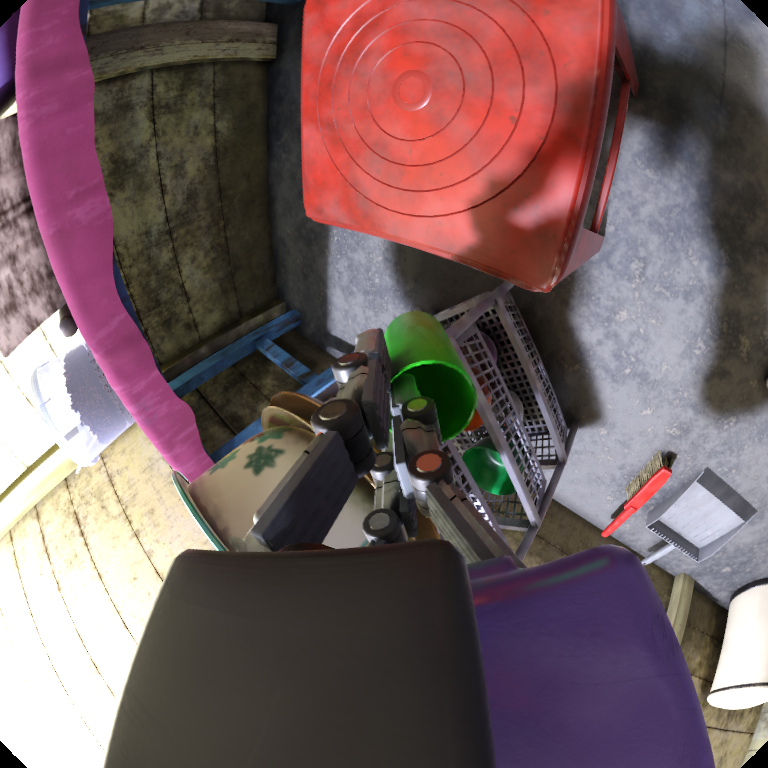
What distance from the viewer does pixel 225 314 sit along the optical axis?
0.959 m

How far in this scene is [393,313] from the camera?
79.4 centimetres

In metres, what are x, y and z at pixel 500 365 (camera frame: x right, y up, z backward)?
(0.243, 0.039, -0.628)

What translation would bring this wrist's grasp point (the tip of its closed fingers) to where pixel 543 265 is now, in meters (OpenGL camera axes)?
(0.098, 0.090, -0.024)

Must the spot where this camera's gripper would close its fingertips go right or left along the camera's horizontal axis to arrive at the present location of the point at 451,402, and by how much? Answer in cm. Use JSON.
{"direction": "right", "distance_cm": 3.2}

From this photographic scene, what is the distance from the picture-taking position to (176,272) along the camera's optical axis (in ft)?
2.400

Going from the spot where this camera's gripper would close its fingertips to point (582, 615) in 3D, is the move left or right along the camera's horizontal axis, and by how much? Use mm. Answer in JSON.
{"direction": "right", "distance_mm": 19}

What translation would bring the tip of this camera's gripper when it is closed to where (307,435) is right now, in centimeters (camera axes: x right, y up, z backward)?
(-8.2, -3.8, -14.9)

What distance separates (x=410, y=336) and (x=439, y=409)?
4.6 centimetres

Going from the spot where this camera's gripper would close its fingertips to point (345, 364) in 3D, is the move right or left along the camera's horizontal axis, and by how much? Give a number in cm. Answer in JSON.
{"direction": "left", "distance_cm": 2.1}

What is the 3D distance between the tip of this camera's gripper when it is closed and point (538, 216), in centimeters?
14.8

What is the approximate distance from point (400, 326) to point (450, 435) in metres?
0.078

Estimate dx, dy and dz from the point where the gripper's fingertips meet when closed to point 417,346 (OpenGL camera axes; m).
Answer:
(0.010, 0.031, -0.002)

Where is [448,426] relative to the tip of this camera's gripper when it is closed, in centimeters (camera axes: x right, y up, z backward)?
(2.8, -1.0, -1.0)

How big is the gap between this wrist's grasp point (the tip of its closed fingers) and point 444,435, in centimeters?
2.9

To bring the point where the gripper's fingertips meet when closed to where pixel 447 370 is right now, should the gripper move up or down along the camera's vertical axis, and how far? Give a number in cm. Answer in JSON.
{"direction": "up", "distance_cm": 2.1}

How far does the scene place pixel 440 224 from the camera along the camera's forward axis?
209 millimetres

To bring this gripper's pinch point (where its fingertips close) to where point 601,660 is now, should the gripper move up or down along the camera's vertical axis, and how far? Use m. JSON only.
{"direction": "down", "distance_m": 0.020}

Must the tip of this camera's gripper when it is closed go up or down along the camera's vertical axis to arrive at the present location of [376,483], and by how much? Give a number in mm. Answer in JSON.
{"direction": "down", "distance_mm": 34}

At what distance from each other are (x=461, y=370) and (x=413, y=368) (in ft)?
0.330
